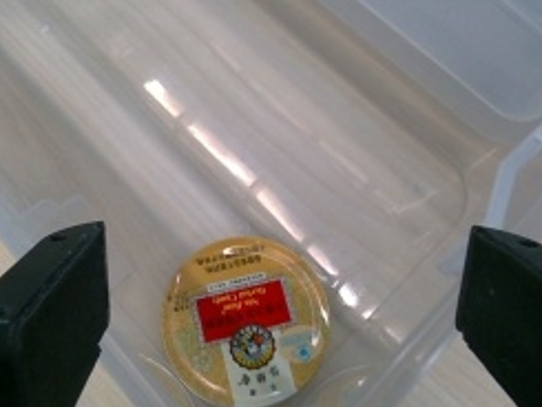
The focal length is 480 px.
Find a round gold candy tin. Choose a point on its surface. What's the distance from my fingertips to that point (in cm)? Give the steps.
Where the fingertips would meet: pixel (274, 242), depth ≈ 11.2 cm
Round gold candy tin: pixel (244, 312), depth ≈ 19.9 cm
Ahead = object depth - fingertip depth = 19.9 - 11.2 = 8.7 cm
Right of the fingertips ≈ -0.5 cm
Down from the fingertips ≈ 3.4 cm
Straight-line distance = √(ahead² + right² + down²) = √(8.7² + (-0.5)² + 3.4²) = 9.4 cm
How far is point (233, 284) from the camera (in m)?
0.203
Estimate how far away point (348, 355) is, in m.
0.221
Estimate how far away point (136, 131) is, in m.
0.255
